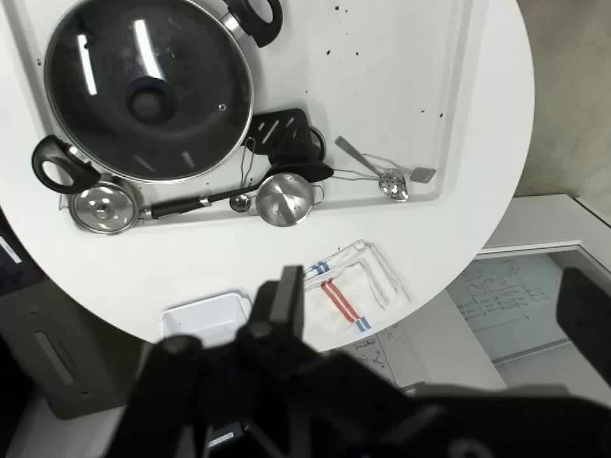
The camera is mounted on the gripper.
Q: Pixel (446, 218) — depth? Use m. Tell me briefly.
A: Pixel (446, 218) appears at a camera distance of 0.878 metres.
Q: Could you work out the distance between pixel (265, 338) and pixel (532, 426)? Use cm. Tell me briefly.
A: Pixel (265, 338) and pixel (532, 426) are 6.0 centimetres apart.
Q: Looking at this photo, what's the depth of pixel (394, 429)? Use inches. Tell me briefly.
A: Measured from the camera, pixel (394, 429) is 3.1 inches away.
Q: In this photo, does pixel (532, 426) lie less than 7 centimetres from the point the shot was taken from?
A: No.
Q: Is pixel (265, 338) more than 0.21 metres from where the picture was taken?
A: No.
